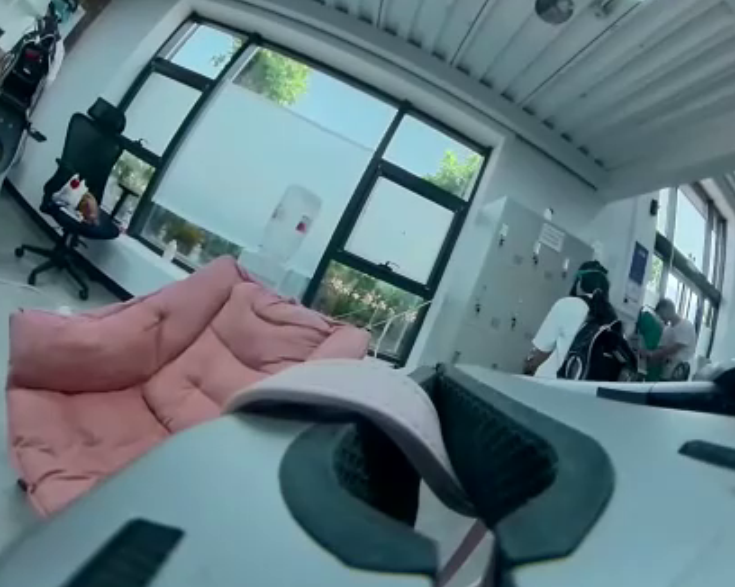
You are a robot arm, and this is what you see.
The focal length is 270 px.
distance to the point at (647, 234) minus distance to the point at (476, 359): 0.52m
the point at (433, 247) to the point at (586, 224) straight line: 1.64m
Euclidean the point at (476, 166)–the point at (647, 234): 2.44m
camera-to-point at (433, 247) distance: 2.37m
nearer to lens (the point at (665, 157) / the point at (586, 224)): the point at (665, 157)
